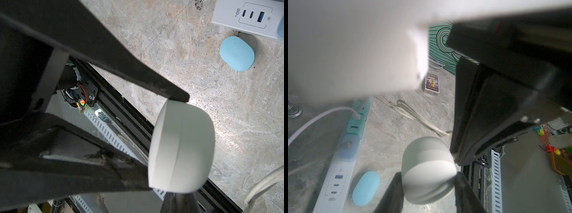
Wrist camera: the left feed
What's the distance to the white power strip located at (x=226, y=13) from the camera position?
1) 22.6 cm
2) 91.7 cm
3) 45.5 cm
1
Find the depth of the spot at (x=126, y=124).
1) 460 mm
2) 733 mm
1
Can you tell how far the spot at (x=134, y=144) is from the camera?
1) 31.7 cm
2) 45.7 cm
2
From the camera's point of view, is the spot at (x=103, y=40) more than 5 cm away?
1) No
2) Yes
2
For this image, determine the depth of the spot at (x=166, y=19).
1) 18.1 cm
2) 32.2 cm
2
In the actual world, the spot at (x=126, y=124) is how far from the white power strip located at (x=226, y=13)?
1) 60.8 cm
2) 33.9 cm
2
